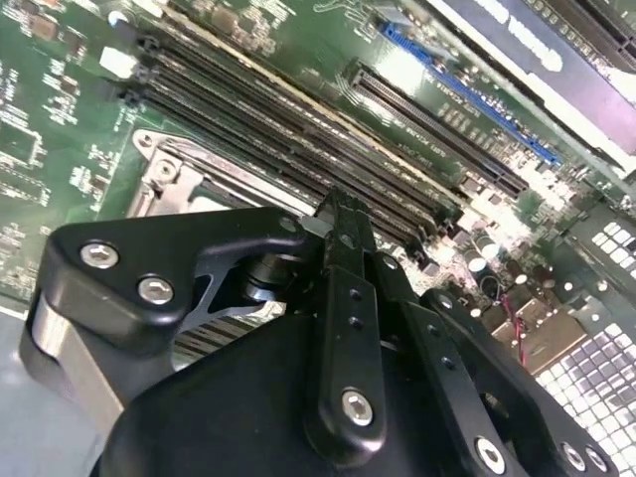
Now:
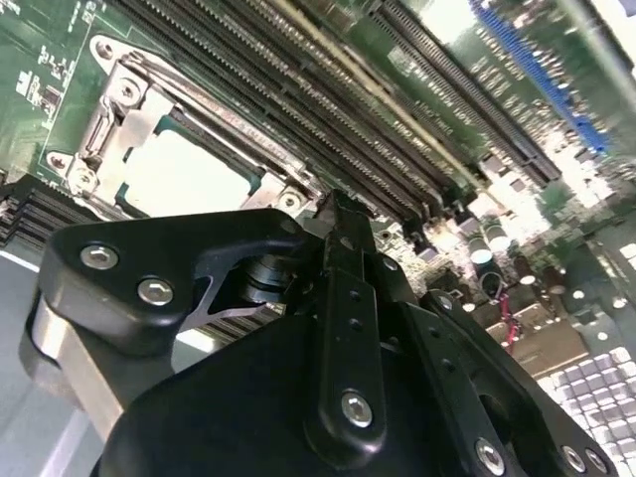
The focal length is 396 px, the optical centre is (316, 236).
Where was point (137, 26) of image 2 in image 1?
[170, 118]
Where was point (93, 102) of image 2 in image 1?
[136, 183]
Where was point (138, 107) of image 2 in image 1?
[174, 182]
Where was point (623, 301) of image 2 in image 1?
[605, 284]
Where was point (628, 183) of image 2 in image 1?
[583, 183]
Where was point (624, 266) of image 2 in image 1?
[598, 253]
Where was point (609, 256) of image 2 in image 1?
[585, 247]
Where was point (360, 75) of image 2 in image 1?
[353, 131]
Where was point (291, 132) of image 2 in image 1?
[301, 184]
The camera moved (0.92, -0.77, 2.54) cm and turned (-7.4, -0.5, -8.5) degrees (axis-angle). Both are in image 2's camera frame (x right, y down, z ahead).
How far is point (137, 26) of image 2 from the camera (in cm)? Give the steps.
Same point in image 1: (170, 118)
Lens distortion: small
Without the rotation = (170, 118) rotated by (7.4, 0.5, 8.5) degrees = (190, 39)
Disparity in x = 190 - 137 = 53 px
Pixels from centre = 190 - 316 = -126 px
Depth = (focal length * move right - pixels from centre * move ahead) / disparity = (396 * 0.92 - (-126) * 2.54) / 53 = (364.32 - (-320.04)) / 53 = 684.36 / 53 = 12.9 cm
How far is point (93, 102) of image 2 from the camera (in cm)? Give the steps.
Same point in image 1: (136, 183)
Lens distortion: small
Without the rotation = (136, 183) rotated by (7.4, 0.5, 8.5) degrees = (149, 103)
Disparity in x = 149 - 93 = 56 px
Pixels from centre = 149 - 316 = -167 px
Depth = (focal length * move right - pixels from centre * move ahead) / disparity = (396 * 0.92 - (-167) * 2.54) / 56 = (364.32 - (-424.18)) / 56 = 788.5 / 56 = 14.1 cm
